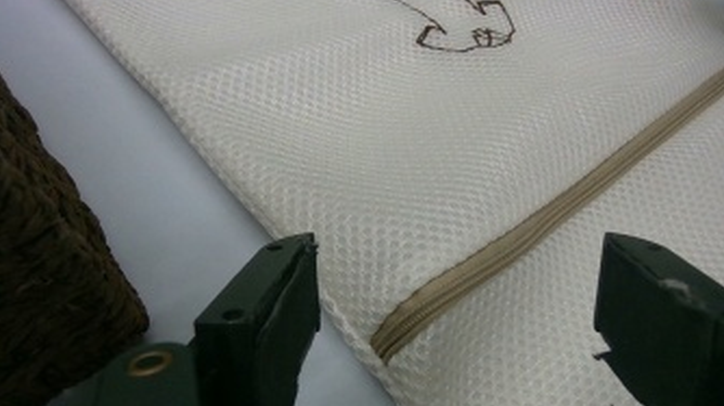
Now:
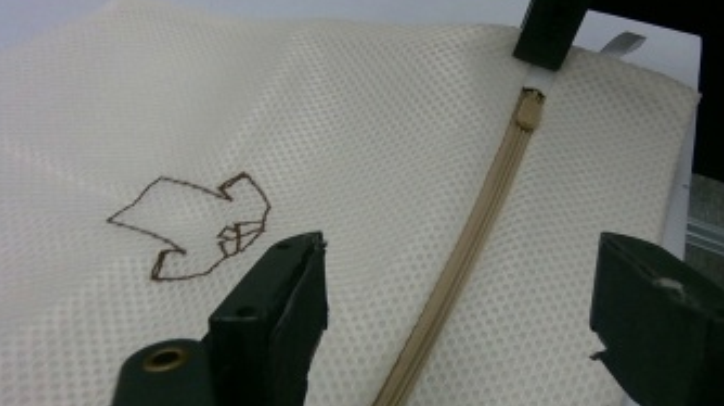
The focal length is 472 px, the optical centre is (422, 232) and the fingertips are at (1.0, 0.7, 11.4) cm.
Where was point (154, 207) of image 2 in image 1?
out of view
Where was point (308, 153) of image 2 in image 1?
[552, 15]
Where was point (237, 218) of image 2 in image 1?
[489, 27]
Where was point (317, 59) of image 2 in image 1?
out of view
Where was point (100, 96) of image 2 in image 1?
out of view
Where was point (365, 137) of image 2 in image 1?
[602, 24]
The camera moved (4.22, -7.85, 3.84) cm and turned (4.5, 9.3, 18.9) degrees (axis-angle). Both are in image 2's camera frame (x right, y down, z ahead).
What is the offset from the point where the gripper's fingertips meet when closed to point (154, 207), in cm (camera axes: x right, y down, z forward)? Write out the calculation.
Same point in image 1: out of view, so can't triangulate
Estimated depth: about 20.5 cm
Right of the camera = (x - centre x) * depth / focal length = (154 - 422) * 20.5 / 472 = -11.6 cm
Down from the camera = (y - centre y) * depth / focal length = (207 - 232) * 20.5 / 472 = -1.1 cm
From the fingertips = (right, down, depth) - fingertips = (-11.6, -1.1, 20.5) - (1.0, 0.7, 11.4) = (-12.6, -1.8, 9.1) cm
Between the fingers? no
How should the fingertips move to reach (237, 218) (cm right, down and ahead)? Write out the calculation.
Same point in image 1: (489, 27)
Lens distortion: small
Corrected for the turn = (489, 27) rotated by (-4.5, -9.3, -18.9) degrees = (351, 71)
Disparity in y = 71 - 218 = -147 px
Pixels from centre = 71 - 232 = -161 px
Depth = (focal length * move down - pixels from centre * move ahead) / disparity = (472 * (-7.85) - (-161) * 3.84) / (-147) = (-3705.2 - (-618.24)) / (-147) = -3086.96 / (-147) = 21.0 cm
Right of the camera = (x - centre x) * depth / focal length = (237 - 422) * 21.0 / 472 = -8.2 cm
Down from the camera = (y - centre y) * depth / focal length = (218 - 232) * 21.0 / 472 = -0.6 cm
From the fingertips = (right, down, depth) - fingertips = (-8.2, -0.6, 21.0) - (1.0, 0.7, 11.4) = (-9.2, -1.3, 9.6) cm
Between the fingers? no
